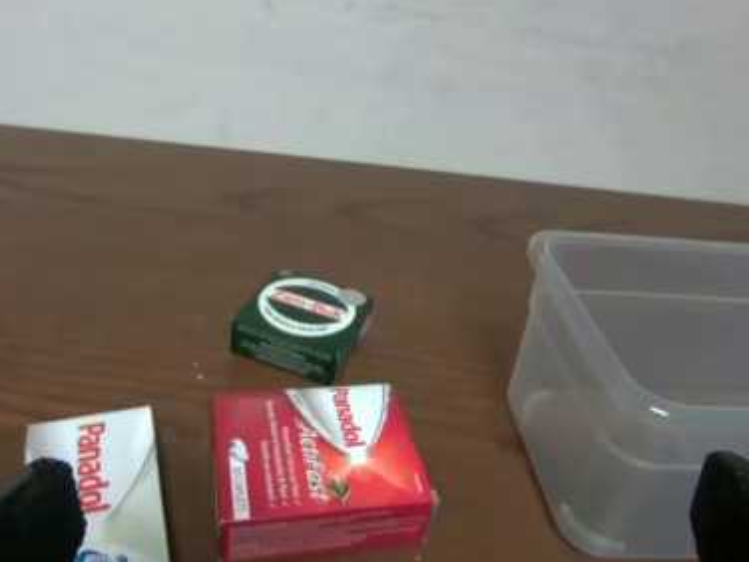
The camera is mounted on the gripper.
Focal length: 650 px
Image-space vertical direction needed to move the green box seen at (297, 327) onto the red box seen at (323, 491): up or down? down
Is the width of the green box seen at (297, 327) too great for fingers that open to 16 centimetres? no
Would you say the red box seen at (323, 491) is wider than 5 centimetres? yes
